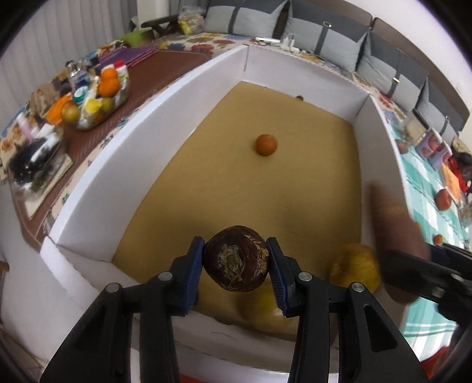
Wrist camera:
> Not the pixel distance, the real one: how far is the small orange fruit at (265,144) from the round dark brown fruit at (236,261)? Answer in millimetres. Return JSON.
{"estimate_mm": 188}
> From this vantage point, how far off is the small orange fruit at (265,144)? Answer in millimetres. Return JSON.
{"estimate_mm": 245}
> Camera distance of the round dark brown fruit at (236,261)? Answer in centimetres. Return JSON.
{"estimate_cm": 10}
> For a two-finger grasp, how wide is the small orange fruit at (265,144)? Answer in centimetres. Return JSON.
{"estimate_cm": 3}
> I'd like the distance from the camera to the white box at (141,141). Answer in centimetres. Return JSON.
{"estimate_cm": 16}
